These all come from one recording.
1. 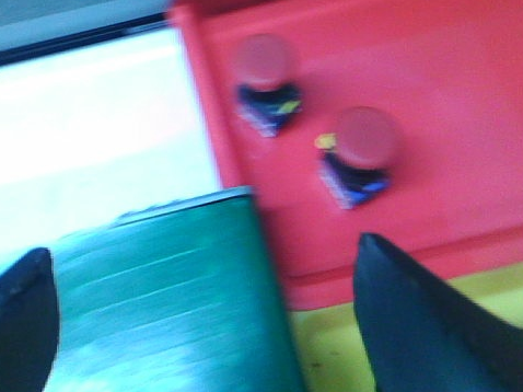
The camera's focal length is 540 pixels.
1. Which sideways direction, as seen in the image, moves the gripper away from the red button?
left
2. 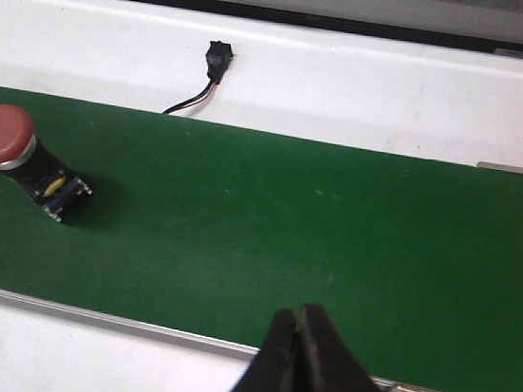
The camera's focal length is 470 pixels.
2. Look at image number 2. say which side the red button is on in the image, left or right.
left
